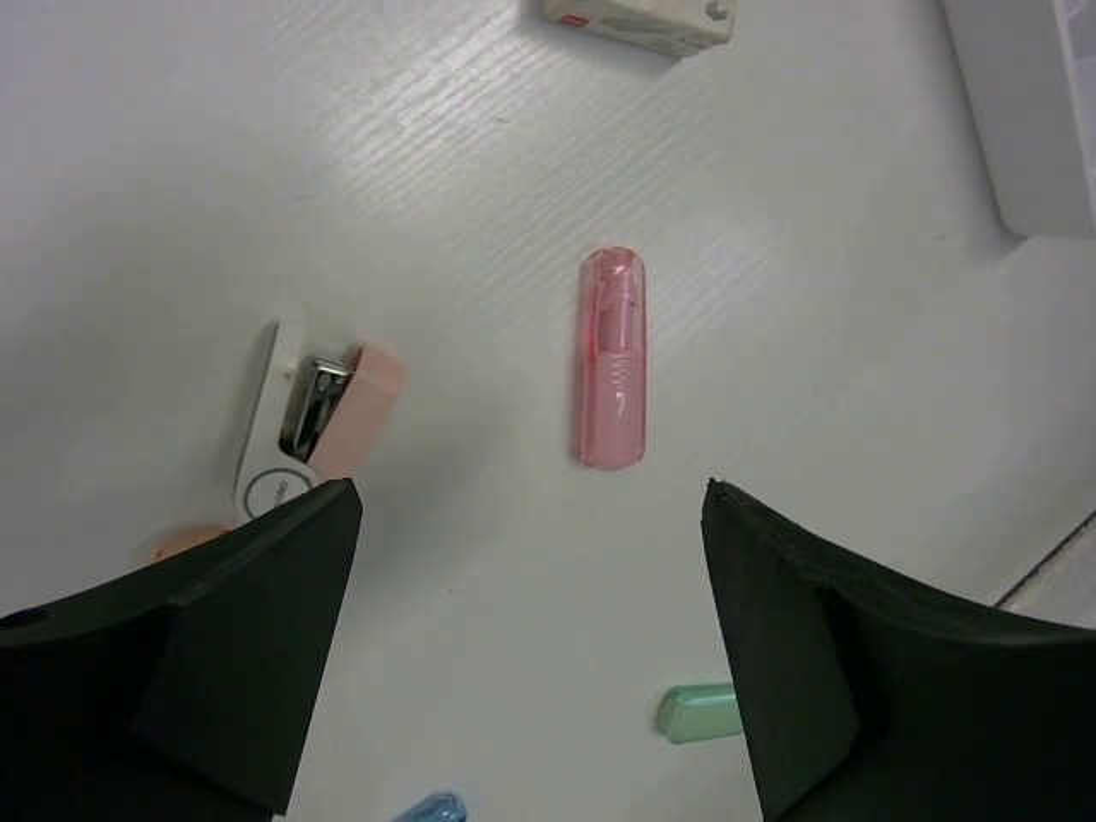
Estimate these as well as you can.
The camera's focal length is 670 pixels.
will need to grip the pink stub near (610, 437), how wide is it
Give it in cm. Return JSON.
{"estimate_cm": 2.4}
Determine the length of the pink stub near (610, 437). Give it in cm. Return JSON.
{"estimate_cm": 8.4}
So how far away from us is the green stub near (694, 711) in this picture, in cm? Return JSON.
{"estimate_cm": 32.4}
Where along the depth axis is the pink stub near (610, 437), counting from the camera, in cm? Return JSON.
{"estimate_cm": 25.9}
